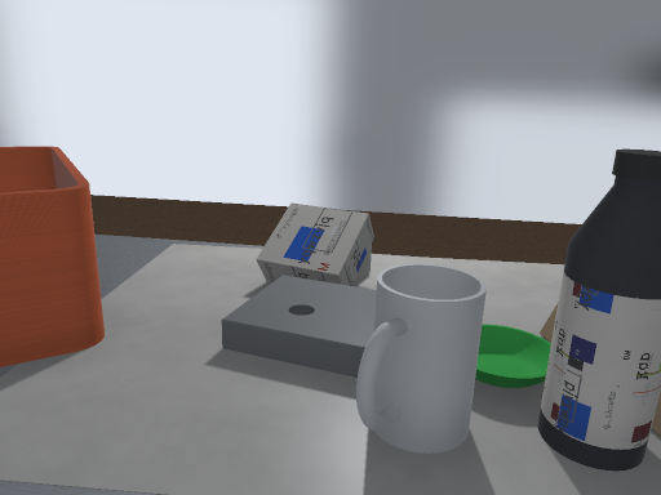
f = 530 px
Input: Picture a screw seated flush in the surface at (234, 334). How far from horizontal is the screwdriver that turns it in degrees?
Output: approximately 0 degrees
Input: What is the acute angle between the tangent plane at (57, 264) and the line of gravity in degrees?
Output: approximately 0 degrees
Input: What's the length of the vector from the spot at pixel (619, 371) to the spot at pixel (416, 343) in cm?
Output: approximately 11.2 cm
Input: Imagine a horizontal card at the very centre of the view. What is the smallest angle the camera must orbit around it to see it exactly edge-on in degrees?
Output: approximately 17 degrees
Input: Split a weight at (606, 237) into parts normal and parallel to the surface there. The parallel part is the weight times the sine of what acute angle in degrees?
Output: approximately 63 degrees
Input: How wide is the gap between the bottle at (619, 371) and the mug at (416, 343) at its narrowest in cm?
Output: approximately 4.5 cm
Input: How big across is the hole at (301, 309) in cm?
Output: approximately 2.3 cm
